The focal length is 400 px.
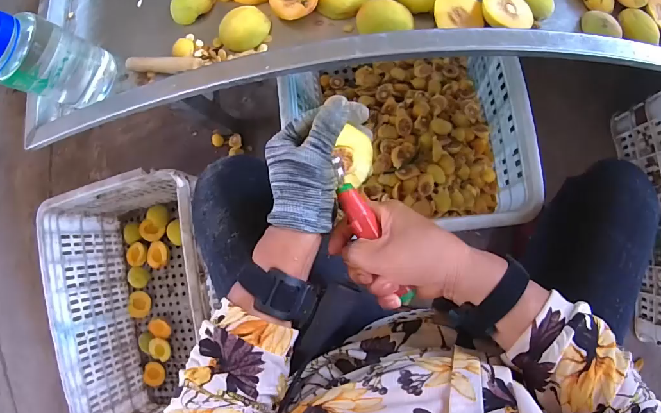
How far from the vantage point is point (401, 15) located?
0.39 m

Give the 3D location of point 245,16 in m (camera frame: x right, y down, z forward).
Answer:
(-0.091, -0.226, 0.418)

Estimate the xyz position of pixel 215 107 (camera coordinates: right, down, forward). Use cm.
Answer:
(-22.8, -20.7, 76.9)

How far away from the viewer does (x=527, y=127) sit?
495mm

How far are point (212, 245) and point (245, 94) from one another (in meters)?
0.56

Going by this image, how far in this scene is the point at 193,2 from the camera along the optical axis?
43.6 cm

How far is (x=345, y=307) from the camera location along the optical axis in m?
0.33

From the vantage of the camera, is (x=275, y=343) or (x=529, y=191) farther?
(x=529, y=191)

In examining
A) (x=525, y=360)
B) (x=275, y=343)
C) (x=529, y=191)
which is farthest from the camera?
(x=529, y=191)

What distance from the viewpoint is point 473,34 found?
35.1 cm

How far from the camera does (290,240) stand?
0.31 meters

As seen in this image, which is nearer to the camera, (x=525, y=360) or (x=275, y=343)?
(x=525, y=360)

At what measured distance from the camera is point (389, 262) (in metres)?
0.30

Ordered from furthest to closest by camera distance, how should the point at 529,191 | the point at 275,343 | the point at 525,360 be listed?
1. the point at 529,191
2. the point at 275,343
3. the point at 525,360

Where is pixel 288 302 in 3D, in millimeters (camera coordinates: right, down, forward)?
(-33, 77, 310)

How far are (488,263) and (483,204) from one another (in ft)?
1.37

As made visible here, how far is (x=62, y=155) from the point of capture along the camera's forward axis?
0.92 meters

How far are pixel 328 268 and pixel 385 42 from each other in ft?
0.74

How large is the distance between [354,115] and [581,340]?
0.25 metres

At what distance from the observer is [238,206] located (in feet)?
1.34

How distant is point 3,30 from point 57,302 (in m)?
0.55

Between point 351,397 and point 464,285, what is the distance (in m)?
0.12
